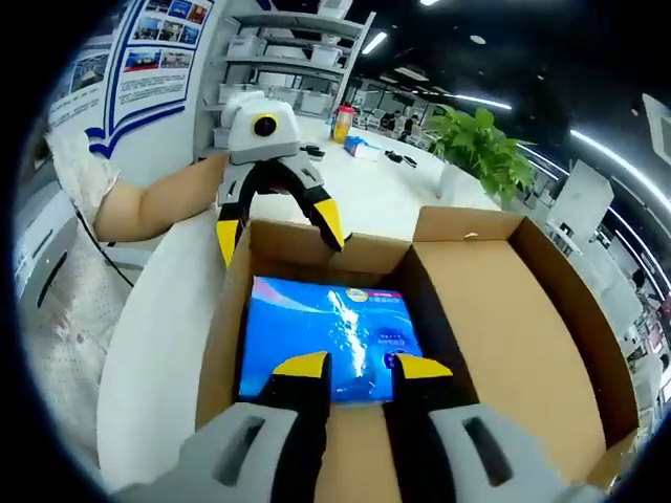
- So how far away from us is pixel (473, 160) in this picture?
A: 505 millimeters B: 265 millimeters
- A
- How far are pixel (343, 113) and pixel (473, 160) from each other?
A: 983 millimeters B: 1754 millimeters C: 551 millimeters D: 3131 millimeters
- C
- Say which is nearer to the lens: pixel (181, 151) or pixel (191, 385).
A: pixel (191, 385) B: pixel (181, 151)
- A
- What's the z-distance of pixel (423, 304) from the camera?
A: 178 millimeters B: 446 millimeters C: 282 millimeters
- A
- Pixel (343, 113) farther than pixel (197, 282) by?
A: 843 millimeters B: 560 millimeters C: 247 millimeters D: 371 millimeters
- B
- For this image, determine the depth of pixel (305, 234).
A: 19 millimeters B: 40 millimeters C: 186 millimeters D: 86 millimeters
- C
